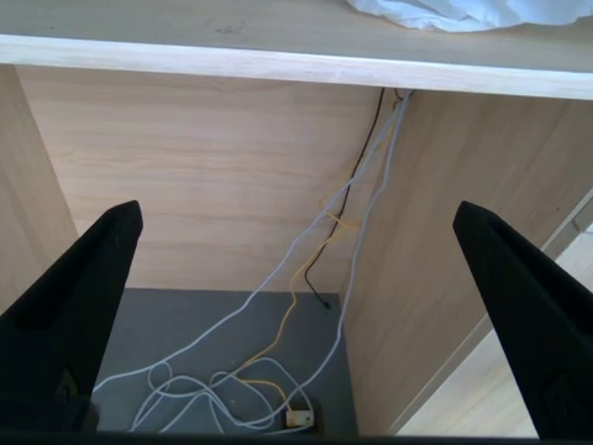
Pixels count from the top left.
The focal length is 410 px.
* **true distance point (52, 30) to point (247, 244) (mm):** 910
* **sensor-to-point (521, 160) distance (mm):** 495
* **direct distance point (444, 340)–point (530, 115) (mm):** 348
* **d(point (189, 119), point (494, 267)) (mm):** 797
* **point (247, 244) camera distance (mm):** 1107
